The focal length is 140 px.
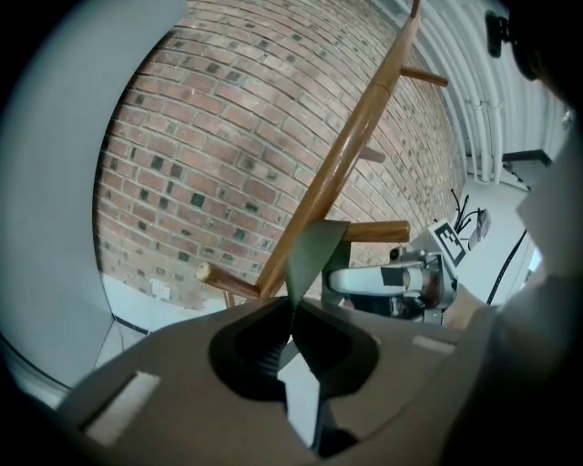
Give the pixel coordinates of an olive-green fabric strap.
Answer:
[313, 255]

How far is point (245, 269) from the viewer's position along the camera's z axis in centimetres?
54.7

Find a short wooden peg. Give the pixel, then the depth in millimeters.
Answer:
(377, 231), 98 millimeters

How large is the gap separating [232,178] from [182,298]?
0.599 meters

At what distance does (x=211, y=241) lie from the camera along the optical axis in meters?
0.460

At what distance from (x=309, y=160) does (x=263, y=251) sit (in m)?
0.381

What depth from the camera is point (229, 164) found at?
0.380m

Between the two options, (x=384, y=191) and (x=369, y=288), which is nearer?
(x=369, y=288)

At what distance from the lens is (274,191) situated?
456mm

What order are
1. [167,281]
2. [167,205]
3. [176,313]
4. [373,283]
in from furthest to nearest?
1. [176,313]
2. [167,281]
3. [167,205]
4. [373,283]

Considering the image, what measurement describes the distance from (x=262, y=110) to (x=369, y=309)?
1.768 ft

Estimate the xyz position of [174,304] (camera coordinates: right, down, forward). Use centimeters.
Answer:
(-57.3, 36.2, 51.4)

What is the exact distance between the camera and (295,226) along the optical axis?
14.5 cm

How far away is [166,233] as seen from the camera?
39.5 cm

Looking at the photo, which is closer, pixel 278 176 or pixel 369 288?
pixel 369 288

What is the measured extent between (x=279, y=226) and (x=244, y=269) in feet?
0.775

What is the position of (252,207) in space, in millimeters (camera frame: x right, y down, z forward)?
(-127, -82, 457)

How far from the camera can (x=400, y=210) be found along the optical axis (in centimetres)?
68.3

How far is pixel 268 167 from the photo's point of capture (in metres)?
0.418
